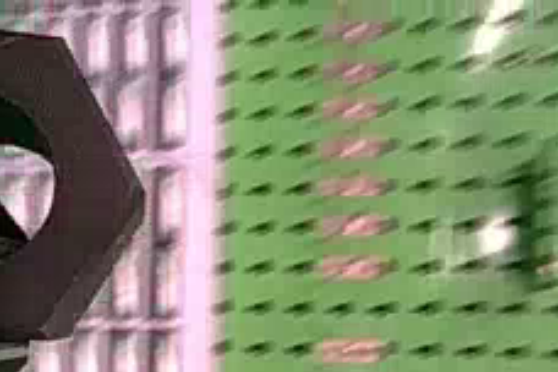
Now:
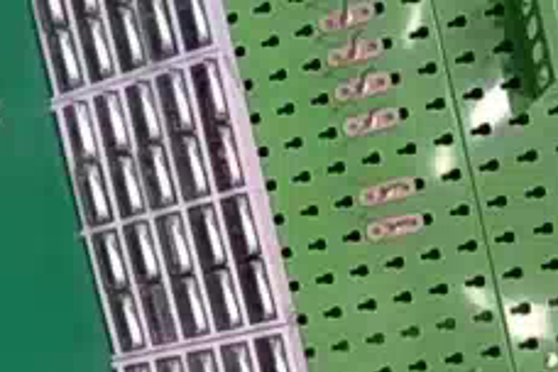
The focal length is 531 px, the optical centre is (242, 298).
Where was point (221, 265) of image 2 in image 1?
out of view
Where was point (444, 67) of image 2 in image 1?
[443, 229]
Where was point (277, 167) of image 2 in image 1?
[235, 289]
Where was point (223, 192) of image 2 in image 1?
[150, 321]
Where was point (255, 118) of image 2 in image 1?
[225, 229]
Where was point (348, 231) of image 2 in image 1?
out of view
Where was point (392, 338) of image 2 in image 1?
out of view
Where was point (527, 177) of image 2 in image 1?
out of view
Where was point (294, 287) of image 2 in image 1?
out of view
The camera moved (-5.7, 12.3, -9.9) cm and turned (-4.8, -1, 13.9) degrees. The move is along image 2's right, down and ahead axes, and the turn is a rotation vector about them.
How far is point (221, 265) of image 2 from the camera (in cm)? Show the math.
Match in image 1: out of view, so can't triangulate
Estimated depth ≈ 62.5 cm
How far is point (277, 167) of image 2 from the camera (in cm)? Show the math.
Match in image 1: (235, 289)
Lens distortion: small
Corrected for the turn = (235, 289) rotated by (4.8, 1, -13.9) degrees = (237, 246)
Disparity in y = 246 - 167 = 79 px
Pixels from centre = 246 - 298 = -52 px
Depth = (focal length · move down - pixels from centre · move ahead) / disparity = (531 · 12.3 - (-52) · (-9.9)) / 79 = (6531.3 - 514.8) / 79 = 6016.5 / 79 = 76.2 cm
